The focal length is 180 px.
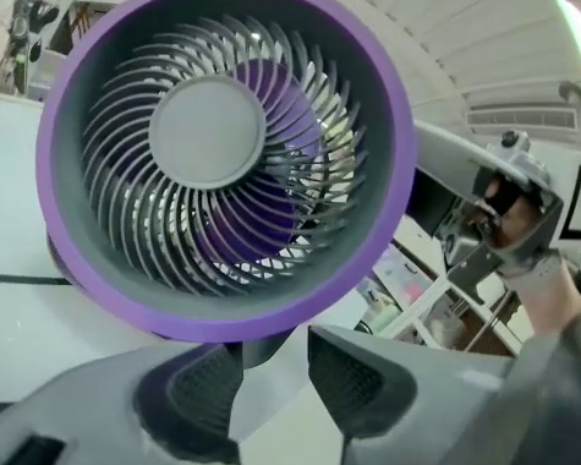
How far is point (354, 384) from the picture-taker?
2.70 inches

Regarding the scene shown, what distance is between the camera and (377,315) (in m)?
1.599

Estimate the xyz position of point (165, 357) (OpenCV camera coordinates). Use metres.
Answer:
(-0.047, 0.049, 0.054)

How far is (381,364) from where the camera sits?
0.061 metres

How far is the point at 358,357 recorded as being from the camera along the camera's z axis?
0.067m

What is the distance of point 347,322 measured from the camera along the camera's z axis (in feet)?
0.825

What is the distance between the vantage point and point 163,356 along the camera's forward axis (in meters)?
0.054

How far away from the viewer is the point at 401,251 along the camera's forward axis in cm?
189.9

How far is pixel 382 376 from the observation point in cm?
5.5

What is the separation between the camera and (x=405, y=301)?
1.495 metres
